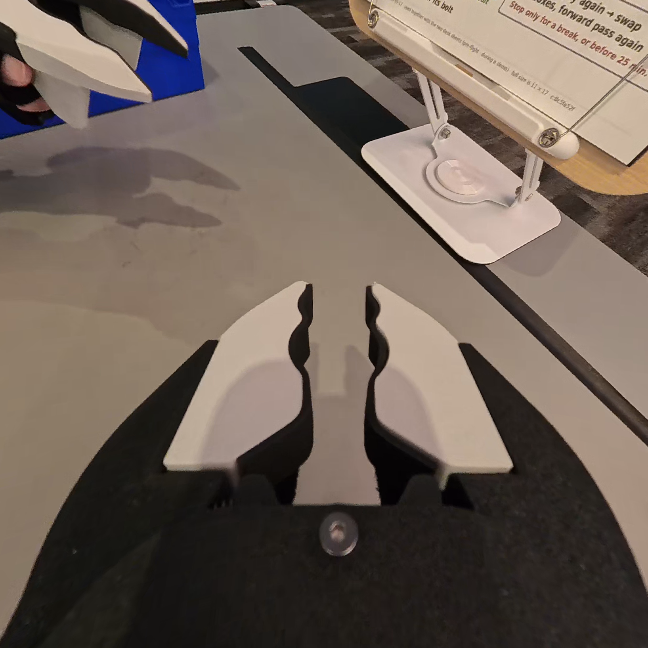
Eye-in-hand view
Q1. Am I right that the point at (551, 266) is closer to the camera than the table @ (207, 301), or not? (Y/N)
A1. N

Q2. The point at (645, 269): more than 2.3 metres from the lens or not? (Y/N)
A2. N

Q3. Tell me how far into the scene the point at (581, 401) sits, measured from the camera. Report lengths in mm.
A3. 261 millimetres

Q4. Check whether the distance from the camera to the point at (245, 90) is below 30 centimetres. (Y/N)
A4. N

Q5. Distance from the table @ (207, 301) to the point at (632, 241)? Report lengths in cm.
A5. 194.8 centimetres

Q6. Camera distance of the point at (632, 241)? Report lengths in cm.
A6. 139.8 centimetres

